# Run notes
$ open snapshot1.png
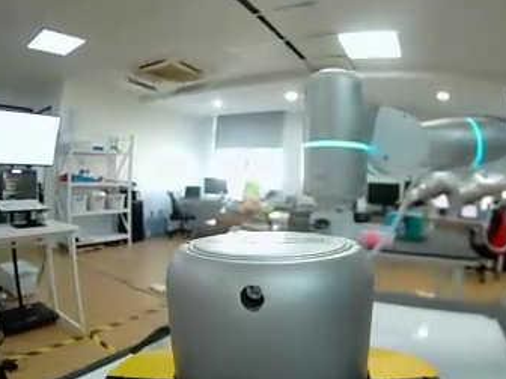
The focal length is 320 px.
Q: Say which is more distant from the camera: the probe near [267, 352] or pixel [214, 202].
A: pixel [214, 202]
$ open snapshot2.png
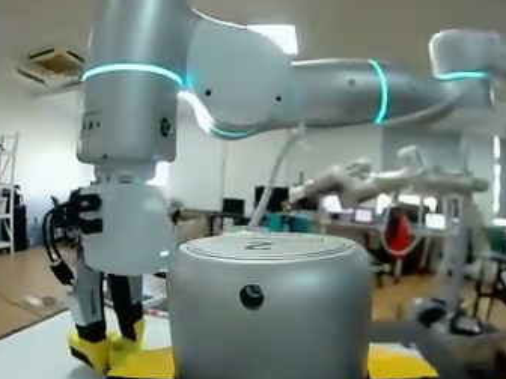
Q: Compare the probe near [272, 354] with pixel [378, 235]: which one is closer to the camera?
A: probe near [272, 354]
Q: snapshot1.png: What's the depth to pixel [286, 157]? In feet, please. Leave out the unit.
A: 17.8
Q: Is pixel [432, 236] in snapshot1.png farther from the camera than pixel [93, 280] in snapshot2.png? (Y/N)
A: Y
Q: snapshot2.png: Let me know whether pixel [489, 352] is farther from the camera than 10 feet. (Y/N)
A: N
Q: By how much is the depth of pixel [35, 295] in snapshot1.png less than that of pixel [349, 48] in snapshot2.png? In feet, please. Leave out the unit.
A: 2.5
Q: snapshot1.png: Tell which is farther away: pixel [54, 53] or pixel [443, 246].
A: pixel [54, 53]
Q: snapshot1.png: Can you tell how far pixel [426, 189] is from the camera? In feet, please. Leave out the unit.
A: 5.2
